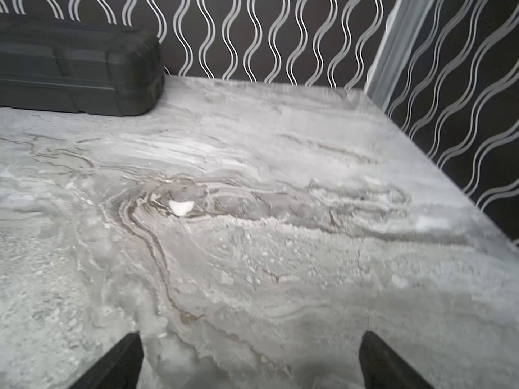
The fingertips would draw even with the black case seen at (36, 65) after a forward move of 22.7 cm.
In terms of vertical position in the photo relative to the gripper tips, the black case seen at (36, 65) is further up.
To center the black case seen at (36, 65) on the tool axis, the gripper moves 23.1 cm left and 10.1 cm up.
